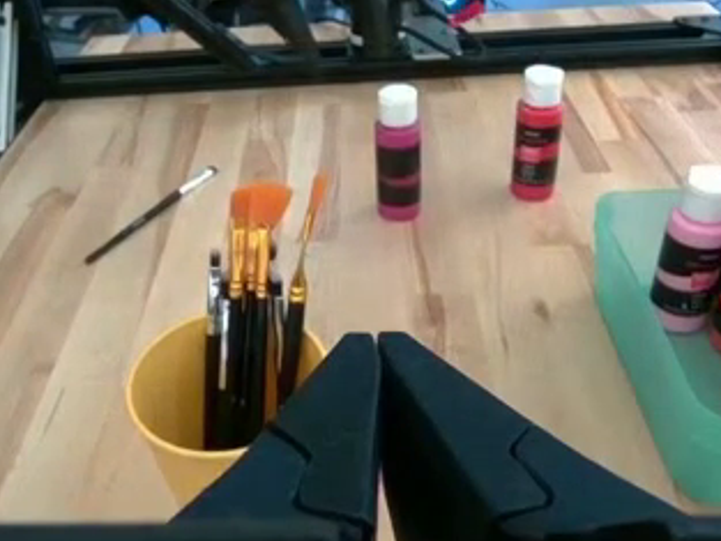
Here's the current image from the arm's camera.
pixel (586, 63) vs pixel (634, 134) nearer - Pixel (634, 134)
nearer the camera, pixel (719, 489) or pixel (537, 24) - Pixel (719, 489)
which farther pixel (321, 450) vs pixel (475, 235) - Pixel (475, 235)
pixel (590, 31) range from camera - 0.798 m
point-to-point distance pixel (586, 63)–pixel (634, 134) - 0.147 m
